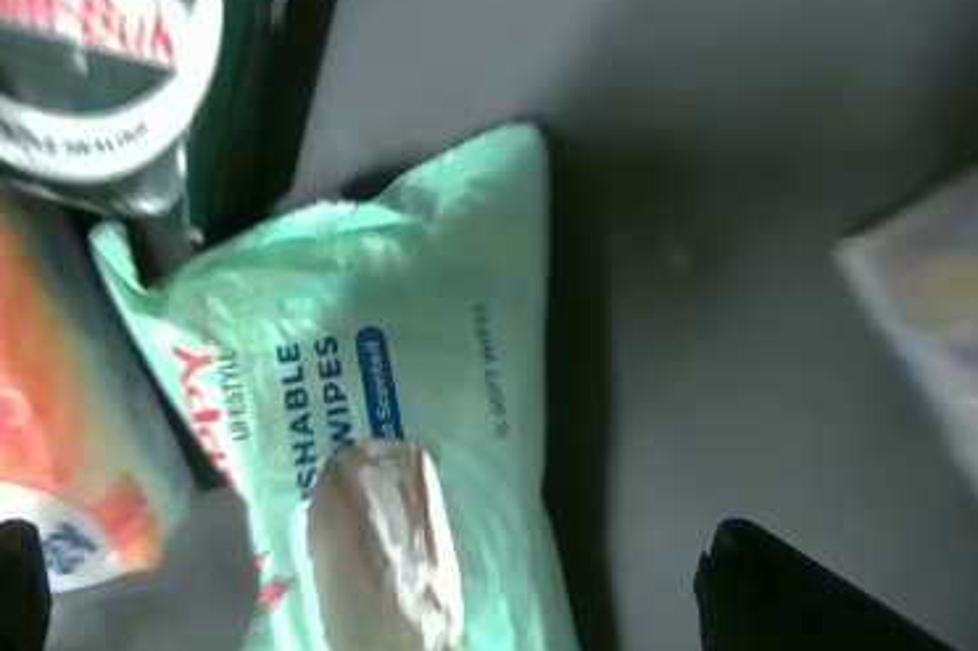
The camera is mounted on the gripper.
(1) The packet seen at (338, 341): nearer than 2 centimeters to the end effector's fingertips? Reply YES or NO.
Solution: NO
